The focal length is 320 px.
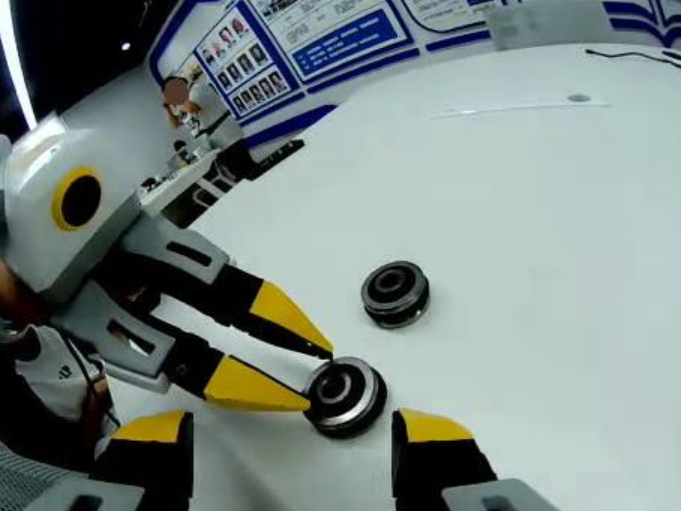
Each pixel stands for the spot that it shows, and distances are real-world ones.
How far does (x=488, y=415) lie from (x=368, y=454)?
6.0cm

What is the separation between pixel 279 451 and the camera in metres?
0.149

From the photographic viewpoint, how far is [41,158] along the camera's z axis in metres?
0.077

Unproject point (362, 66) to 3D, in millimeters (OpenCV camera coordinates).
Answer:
(218, -1470, 2170)

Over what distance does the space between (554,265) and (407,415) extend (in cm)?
13.4

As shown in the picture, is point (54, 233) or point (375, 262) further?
point (375, 262)

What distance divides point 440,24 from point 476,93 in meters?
1.744

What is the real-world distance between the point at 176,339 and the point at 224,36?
133.11 inches

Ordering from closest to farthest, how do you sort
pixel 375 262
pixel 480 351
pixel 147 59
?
pixel 480 351
pixel 375 262
pixel 147 59

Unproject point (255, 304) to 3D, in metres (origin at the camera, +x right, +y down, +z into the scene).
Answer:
(-0.039, 0.023, 0.143)

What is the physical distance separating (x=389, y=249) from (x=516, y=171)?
14.6cm

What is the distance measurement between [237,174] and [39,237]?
2.243 meters

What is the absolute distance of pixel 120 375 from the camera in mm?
107

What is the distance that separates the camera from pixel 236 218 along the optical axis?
50.4cm

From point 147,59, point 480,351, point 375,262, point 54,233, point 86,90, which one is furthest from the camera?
point 147,59

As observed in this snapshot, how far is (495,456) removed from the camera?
4.11 inches

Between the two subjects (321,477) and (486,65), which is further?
(486,65)

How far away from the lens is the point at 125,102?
3.216 metres

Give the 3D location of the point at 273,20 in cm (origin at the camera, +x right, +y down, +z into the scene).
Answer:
(-47.8, -202.1, 212.4)

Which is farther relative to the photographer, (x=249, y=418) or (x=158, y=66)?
(x=158, y=66)

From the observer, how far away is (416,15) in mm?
1654

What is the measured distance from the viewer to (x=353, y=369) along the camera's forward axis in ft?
0.504

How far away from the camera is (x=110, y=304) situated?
0.118m
